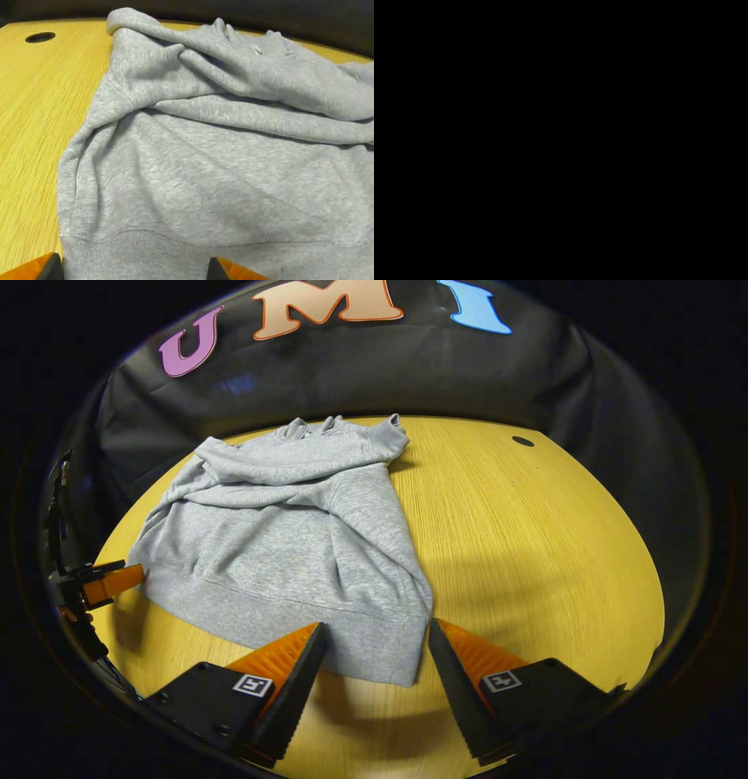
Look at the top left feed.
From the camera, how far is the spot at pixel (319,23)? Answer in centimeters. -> 51.2 centimeters
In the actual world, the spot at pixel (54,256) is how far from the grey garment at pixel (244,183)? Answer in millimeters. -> 128 millimeters
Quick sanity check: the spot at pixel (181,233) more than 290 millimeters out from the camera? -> nope
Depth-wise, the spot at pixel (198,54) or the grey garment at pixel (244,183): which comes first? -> the grey garment at pixel (244,183)
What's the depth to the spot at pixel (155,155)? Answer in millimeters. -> 196 millimeters
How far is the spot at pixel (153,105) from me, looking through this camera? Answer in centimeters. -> 23.1 centimeters
